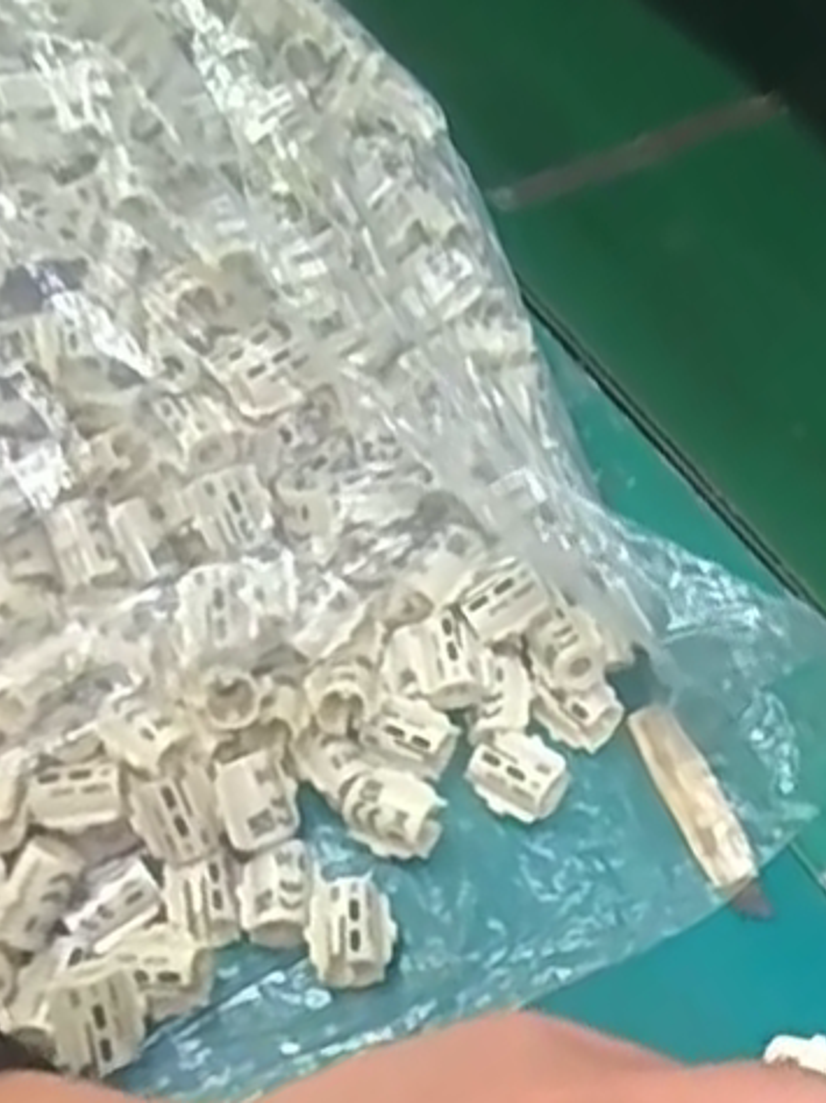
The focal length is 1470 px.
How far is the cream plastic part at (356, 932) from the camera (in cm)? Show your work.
Edge pixels: (350, 876), (350, 989)
Real size ≈ 2.6 cm
Apparent size = 989 - 876 = 113 px
Distance = focal length · real size / apparent size = 1470 · 2.6 / 113 = 33.8 cm
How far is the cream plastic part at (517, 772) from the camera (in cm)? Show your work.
Edge pixels: (465, 776), (569, 776)
Real size ≈ 2.6 cm
Apparent size = 569 - 465 = 104 px
Distance = focal length · real size / apparent size = 1470 · 2.6 / 104 = 36.8 cm
